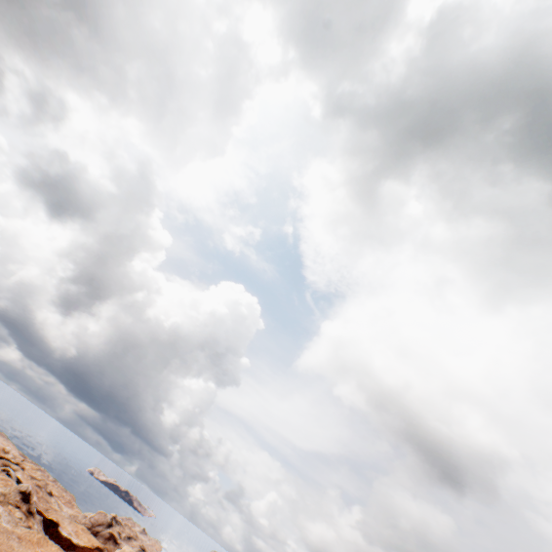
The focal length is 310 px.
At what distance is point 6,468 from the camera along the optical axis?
55045 millimetres

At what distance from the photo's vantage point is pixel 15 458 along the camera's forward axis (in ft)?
222

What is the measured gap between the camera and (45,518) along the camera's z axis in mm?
56783

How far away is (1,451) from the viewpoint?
67.0 meters

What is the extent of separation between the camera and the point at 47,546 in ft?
131

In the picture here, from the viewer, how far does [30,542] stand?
3853cm

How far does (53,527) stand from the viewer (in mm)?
57538

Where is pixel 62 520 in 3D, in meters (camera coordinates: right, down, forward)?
(-44.47, 50.24, 64.46)

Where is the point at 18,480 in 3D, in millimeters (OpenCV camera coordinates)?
(-47475, 37083, 56422)

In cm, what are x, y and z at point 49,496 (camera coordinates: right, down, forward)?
(-4972, 4773, 6751)

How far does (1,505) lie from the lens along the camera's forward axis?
46.4 metres

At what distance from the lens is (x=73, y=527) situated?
211 ft
